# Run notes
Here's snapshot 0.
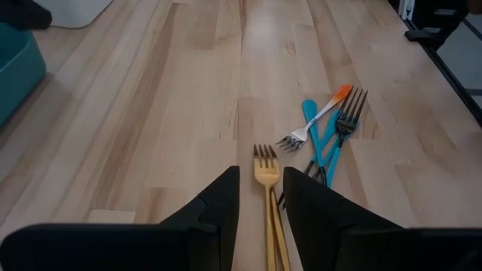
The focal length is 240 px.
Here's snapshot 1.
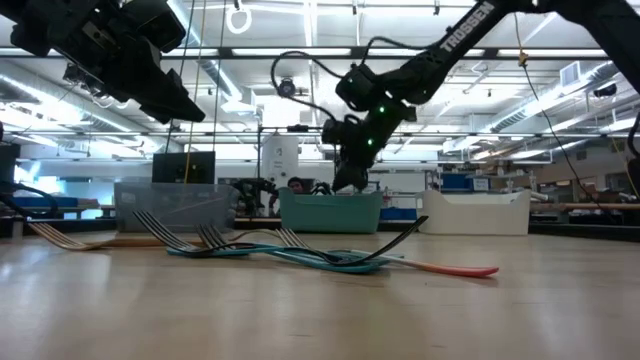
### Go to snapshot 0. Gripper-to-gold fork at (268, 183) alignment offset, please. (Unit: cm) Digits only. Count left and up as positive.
(-1.6, -7.1)

